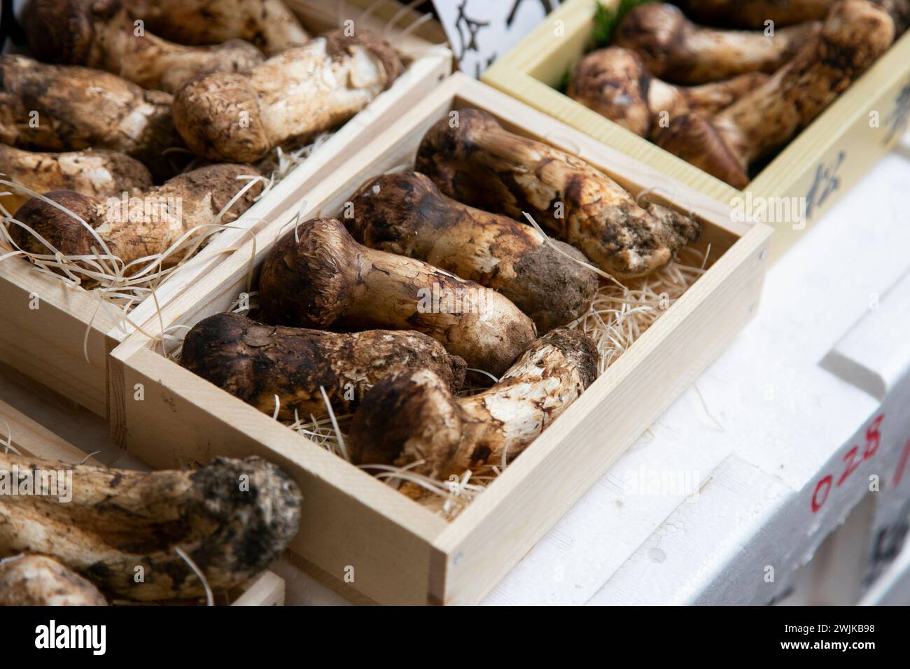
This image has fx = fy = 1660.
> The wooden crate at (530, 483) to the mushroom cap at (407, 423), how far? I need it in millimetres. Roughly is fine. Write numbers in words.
fifty-five millimetres
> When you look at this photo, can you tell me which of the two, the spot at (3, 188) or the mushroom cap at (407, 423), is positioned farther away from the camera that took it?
the spot at (3, 188)
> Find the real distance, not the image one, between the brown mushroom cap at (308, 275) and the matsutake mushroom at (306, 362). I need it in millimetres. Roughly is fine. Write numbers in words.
thirty-eight millimetres
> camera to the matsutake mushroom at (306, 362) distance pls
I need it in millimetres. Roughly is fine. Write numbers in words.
six hundred sixty-eight millimetres
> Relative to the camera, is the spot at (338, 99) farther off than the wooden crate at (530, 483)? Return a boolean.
true
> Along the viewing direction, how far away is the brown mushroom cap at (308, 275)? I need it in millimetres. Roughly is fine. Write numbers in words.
six hundred eighty millimetres
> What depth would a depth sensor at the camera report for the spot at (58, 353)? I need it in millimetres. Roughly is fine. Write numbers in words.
seven hundred two millimetres
